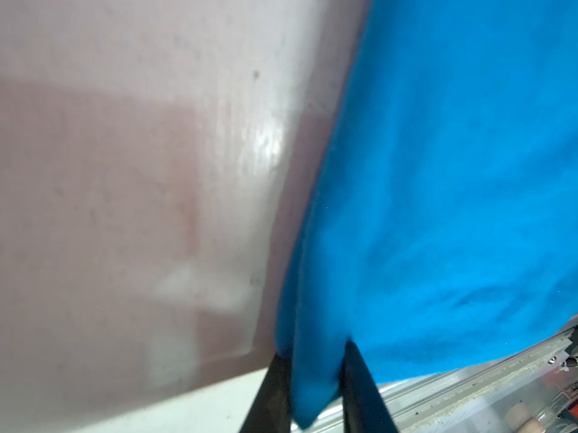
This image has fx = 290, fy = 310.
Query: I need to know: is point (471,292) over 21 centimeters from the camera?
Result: no
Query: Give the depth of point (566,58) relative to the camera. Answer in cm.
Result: about 4.9 centimeters
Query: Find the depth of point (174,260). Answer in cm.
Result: about 6.4 centimeters
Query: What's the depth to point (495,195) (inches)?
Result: about 2.6 inches
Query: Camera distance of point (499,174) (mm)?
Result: about 62 millimeters
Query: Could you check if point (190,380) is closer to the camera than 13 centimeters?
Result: yes
